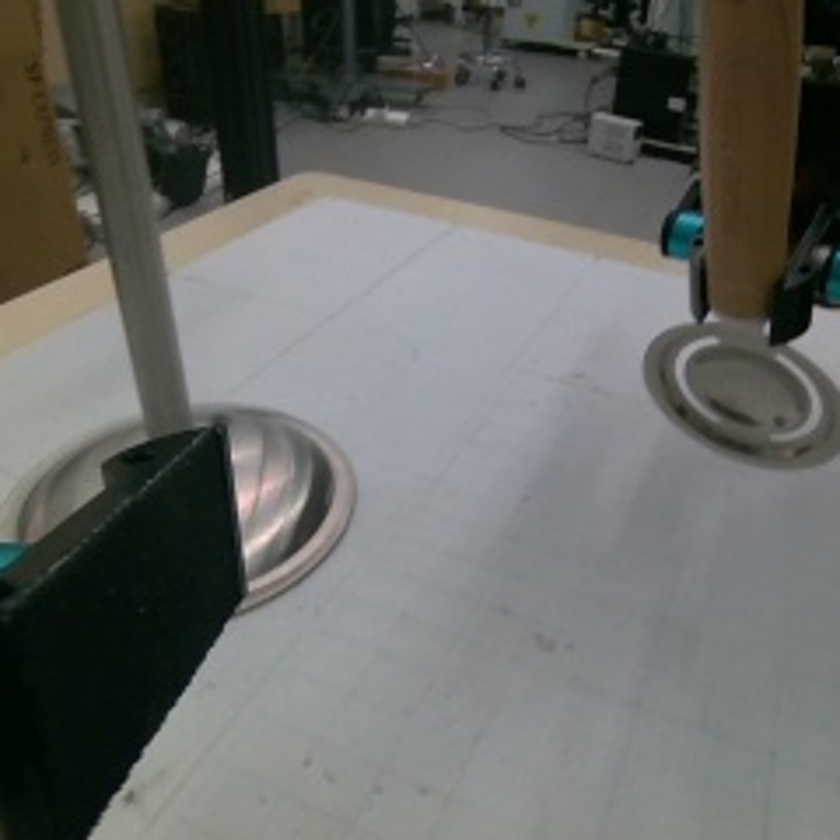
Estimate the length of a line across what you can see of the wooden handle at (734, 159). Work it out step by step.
Physical size ≈ 2.2 cm
Edges: (701, 159), (792, 159)
Size in pixels = 792 - 701 = 91 px
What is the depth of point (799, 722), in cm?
27.4
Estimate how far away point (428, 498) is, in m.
0.357
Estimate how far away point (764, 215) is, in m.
0.197
